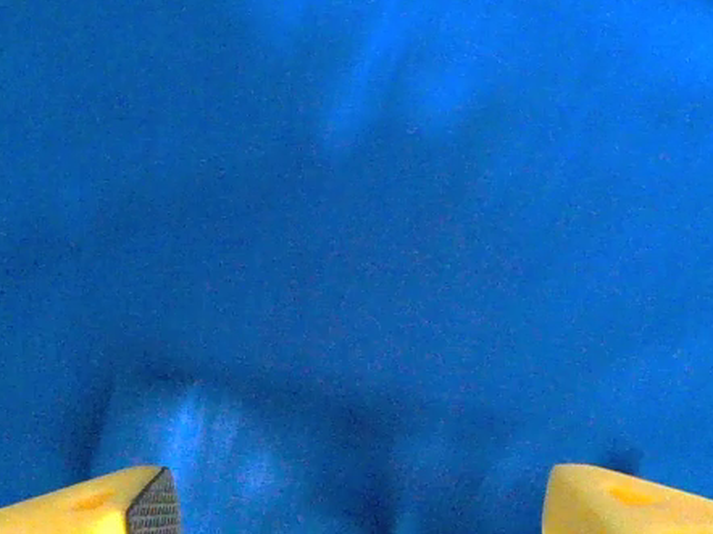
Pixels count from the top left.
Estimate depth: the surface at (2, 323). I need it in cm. About 13.0 cm
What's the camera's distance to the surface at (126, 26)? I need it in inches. About 5.3 in
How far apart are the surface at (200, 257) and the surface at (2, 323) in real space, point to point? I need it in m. About 0.043 m
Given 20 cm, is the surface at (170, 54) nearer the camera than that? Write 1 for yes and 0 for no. 1
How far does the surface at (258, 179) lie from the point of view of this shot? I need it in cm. About 14.3 cm
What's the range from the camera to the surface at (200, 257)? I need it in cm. About 14.0 cm
